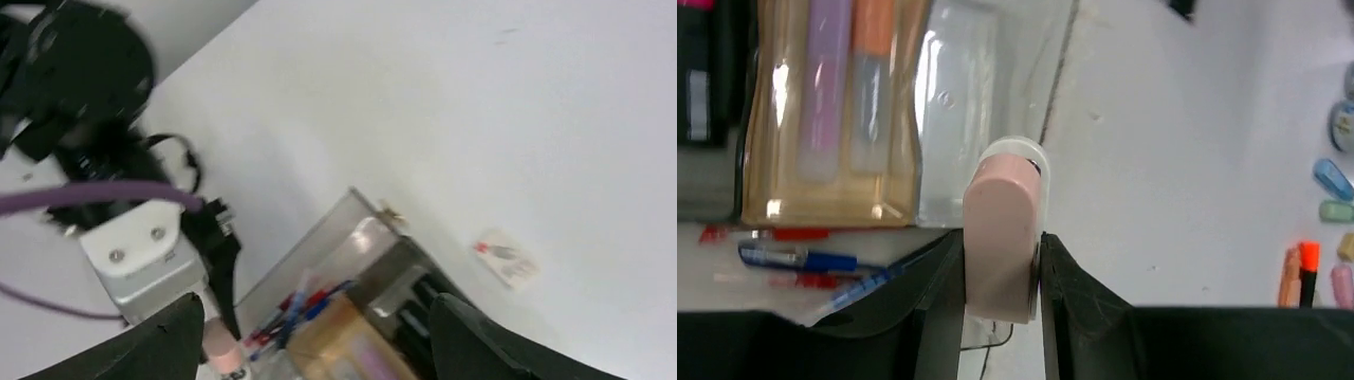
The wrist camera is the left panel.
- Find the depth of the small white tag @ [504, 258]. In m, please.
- 0.44 m.
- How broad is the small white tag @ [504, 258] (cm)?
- 4 cm.
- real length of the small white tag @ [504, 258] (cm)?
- 6 cm.
